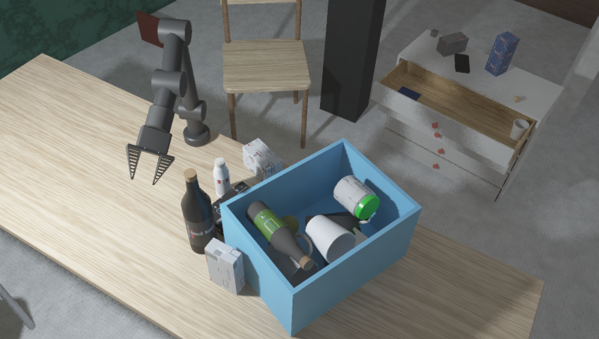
the bottle at 221,177 depth (from camera) (m):
1.46
the jar at 356,197 observed depth (m):
1.30
camera-nearest of the point at 224,132 and the point at 243,286:
point at 243,286
3D dist the bottle at 221,177 to the box at 261,159 (m):
0.14
the box at 261,159 distance to camera (m):
1.53
further back: the point at 252,147 or the point at 265,227:
point at 252,147
the point at 525,274 depth (from camera) (m):
1.39
